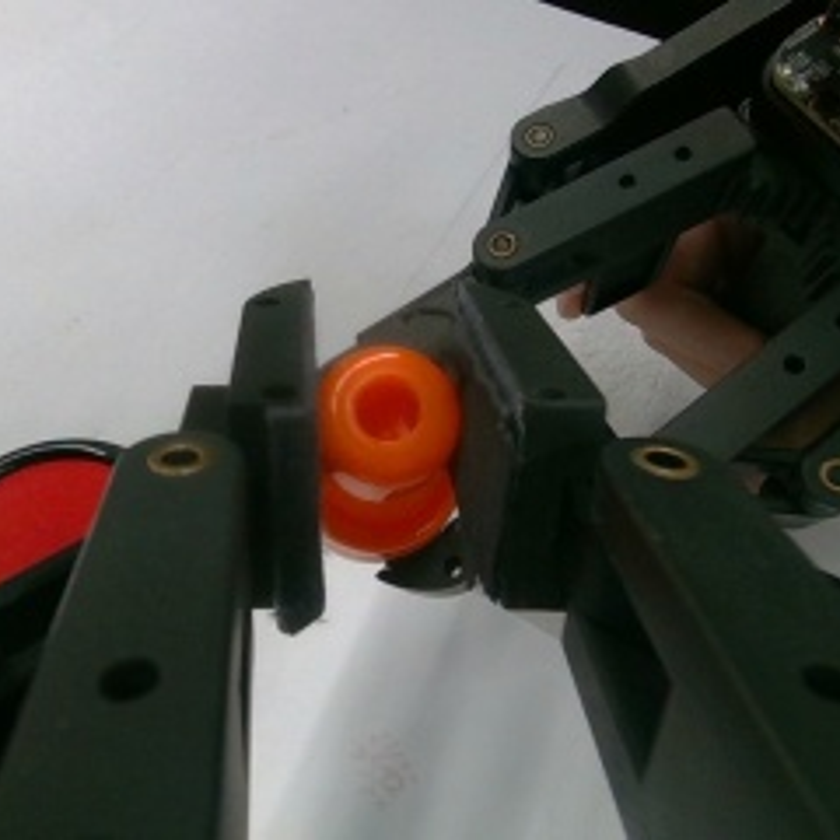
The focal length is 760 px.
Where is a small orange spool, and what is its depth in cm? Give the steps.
Pixel: (386, 397)
Endpoints: (390, 348), (390, 558)
Apparent span = 558 - 348 = 210 px
Real span ≈ 2.9 cm
Distance from the camera = focal length · real span / apparent span = 760 · 2.9 / 210 = 10.5 cm
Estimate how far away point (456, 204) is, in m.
0.31
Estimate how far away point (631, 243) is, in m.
0.14
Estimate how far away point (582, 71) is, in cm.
37.5
